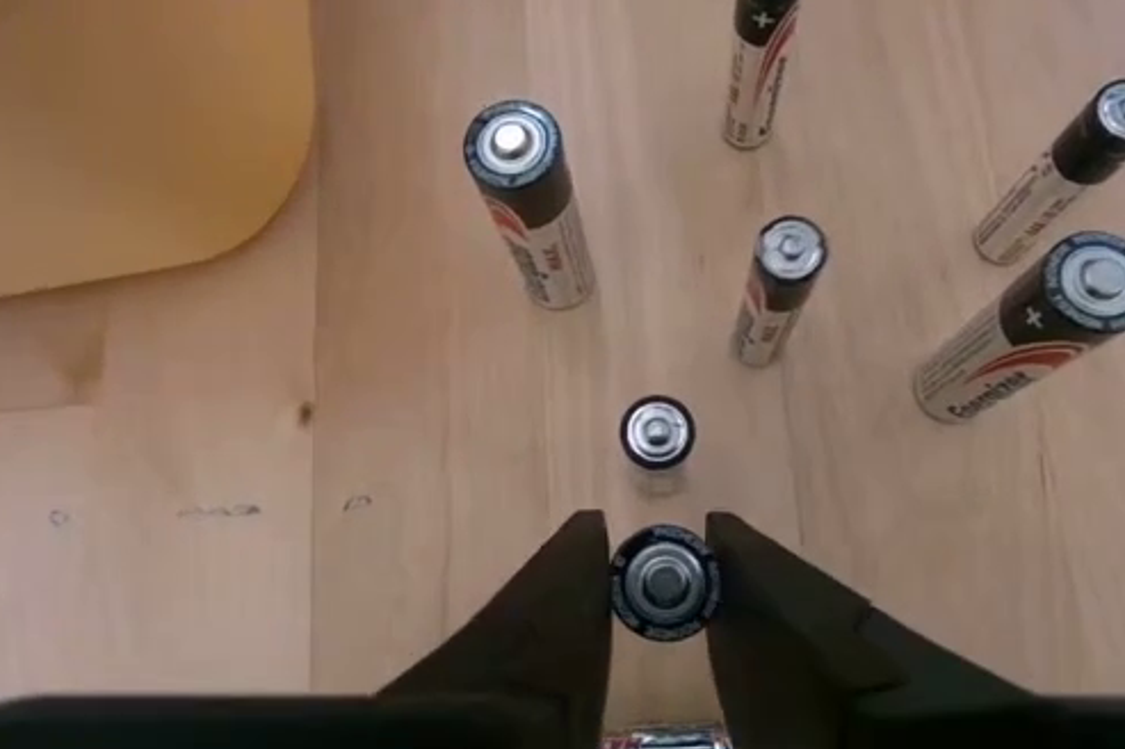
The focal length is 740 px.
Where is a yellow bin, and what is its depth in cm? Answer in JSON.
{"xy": [90, 122], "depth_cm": 10.2}
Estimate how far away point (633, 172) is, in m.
0.15
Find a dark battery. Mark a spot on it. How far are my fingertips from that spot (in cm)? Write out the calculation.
Where the fingertips would meet: pixel (670, 545), depth ≈ 11.0 cm
Dark battery: pixel (516, 165), depth ≈ 10.1 cm
Ahead = object depth - fingertip depth = 10.1 - 11.0 = -0.9 cm
Right of the fingertips ≈ -2.2 cm
Down from the fingertips ≈ -5.3 cm
Straight-line distance = √(ahead² + right² + down²) = √((-0.9)² + (-2.2)² + (-5.3)²) = 5.8 cm
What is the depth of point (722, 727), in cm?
12.8
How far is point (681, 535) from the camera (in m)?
0.09
